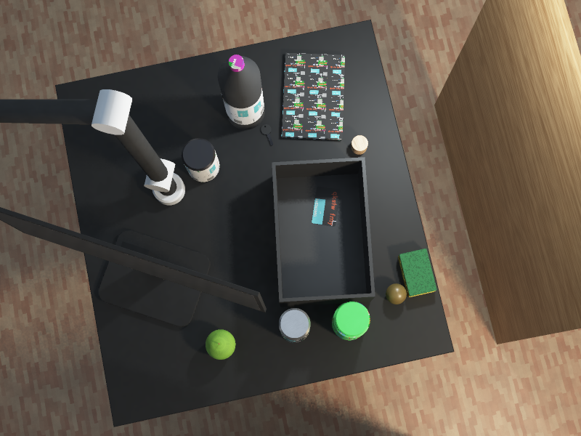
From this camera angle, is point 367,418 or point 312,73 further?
point 367,418

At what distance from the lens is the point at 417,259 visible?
186.4 centimetres

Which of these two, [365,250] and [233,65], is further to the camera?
[365,250]

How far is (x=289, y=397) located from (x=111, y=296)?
0.971 meters

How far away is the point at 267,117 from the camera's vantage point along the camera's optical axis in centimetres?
196.1

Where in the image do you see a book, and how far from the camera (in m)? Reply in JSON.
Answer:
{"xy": [313, 97], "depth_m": 1.957}

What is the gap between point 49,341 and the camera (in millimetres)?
2710

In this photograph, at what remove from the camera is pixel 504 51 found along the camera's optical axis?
6.604 feet

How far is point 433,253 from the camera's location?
2.754 m

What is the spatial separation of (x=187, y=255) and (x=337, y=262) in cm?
33.6

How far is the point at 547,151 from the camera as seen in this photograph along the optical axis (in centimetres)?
186.5

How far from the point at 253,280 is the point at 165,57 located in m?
1.262

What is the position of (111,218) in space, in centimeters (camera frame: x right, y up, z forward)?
(-40.6, -0.1, 191.8)

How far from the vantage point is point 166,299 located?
1872mm

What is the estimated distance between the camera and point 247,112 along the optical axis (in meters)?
1.837

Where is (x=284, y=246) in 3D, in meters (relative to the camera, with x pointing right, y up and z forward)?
(-0.014, -0.064, 1.900)

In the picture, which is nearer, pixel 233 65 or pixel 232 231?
pixel 233 65

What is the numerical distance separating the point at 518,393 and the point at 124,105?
1791 mm

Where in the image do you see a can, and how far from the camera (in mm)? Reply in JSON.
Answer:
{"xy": [294, 325], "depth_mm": 1748}
